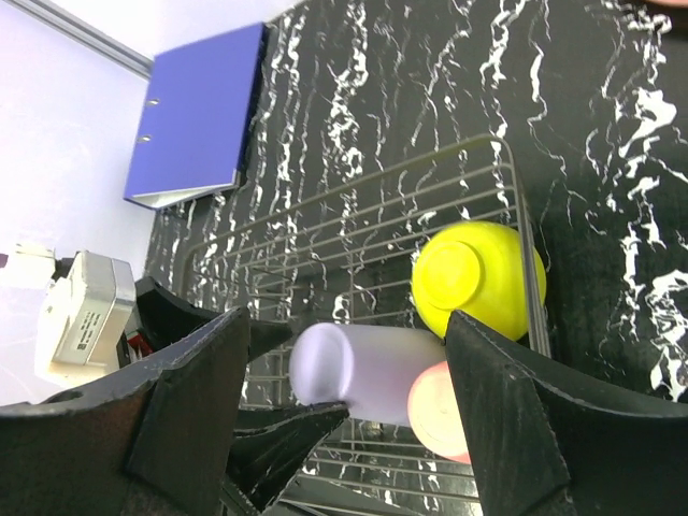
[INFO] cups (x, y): (366, 371)
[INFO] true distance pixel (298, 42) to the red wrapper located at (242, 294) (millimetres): not in view
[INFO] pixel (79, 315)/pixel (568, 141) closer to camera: pixel (79, 315)
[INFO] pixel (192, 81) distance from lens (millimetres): 791
